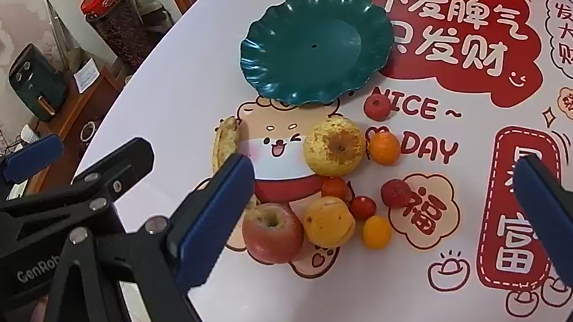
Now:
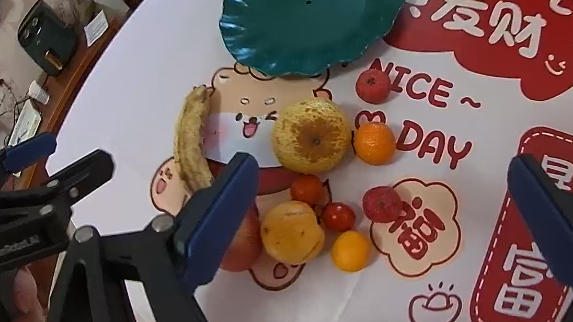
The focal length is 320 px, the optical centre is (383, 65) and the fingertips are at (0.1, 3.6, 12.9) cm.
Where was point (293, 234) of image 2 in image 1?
[332, 219]
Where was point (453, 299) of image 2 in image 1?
[462, 263]
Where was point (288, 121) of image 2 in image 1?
[319, 134]
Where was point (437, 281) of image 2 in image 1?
[447, 250]
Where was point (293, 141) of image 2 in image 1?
[325, 149]
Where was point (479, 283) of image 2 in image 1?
[480, 248]
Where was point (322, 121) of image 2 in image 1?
[345, 132]
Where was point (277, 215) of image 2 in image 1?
[316, 207]
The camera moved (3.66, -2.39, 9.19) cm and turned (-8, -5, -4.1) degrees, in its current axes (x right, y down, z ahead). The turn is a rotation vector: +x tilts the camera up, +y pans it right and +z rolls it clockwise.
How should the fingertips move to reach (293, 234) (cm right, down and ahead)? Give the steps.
In image 1: (332, 219)
Lens distortion: too large to triangulate
Depth ~ 21.6 cm
Right of the camera ~ -7.0 cm
Down from the camera ~ 13.1 cm
Offset = (right, down, depth) - fingertips = (-7.0, 13.1, 21.6) - (0.1, 3.6, 12.9) = (-7.1, 9.5, 8.7) cm
Between the fingers? no
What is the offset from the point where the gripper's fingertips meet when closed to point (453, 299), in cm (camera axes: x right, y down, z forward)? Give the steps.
In image 1: (462, 263)
Lens distortion: too large to triangulate
Depth ~ 21.8 cm
Right of the camera ~ 6.0 cm
Down from the camera ~ 20.3 cm
Offset = (right, down, depth) - fingertips = (6.0, 20.3, 21.8) - (0.1, 3.6, 12.9) = (5.9, 16.7, 8.9) cm
Between the fingers? no
